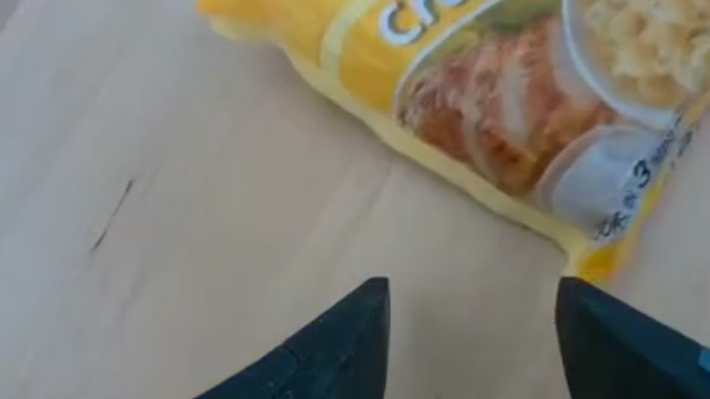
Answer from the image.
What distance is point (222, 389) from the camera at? approx. 0.065 m
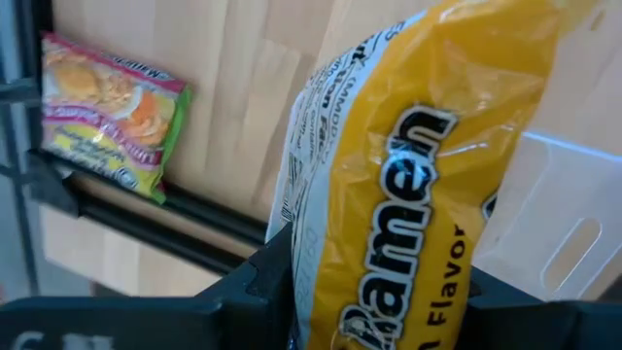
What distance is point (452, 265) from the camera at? approx. 0.055 m
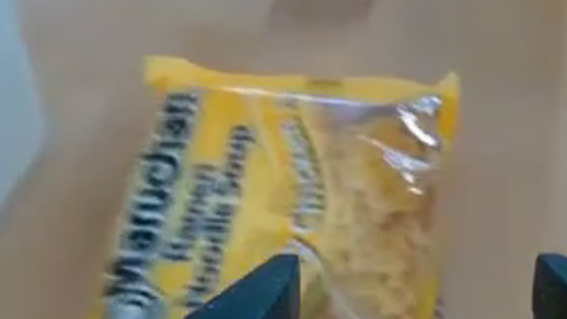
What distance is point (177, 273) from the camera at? approx. 0.200 m
